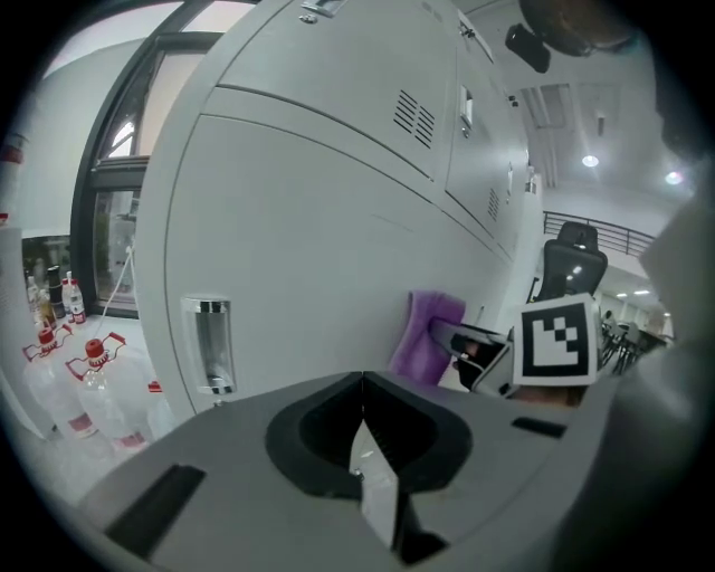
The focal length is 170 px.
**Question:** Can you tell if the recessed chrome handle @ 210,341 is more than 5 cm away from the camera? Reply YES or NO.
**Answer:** YES

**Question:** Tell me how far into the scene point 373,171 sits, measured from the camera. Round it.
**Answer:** Around 15 cm

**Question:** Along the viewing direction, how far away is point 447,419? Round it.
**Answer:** Around 5 cm

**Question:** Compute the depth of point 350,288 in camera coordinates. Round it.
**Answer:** Around 18 cm

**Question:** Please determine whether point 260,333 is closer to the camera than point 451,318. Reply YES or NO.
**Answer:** YES

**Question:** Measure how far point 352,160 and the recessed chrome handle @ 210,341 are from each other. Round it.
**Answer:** Around 21 cm

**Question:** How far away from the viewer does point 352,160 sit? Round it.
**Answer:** Around 14 cm

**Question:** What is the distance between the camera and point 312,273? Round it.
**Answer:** Around 15 cm

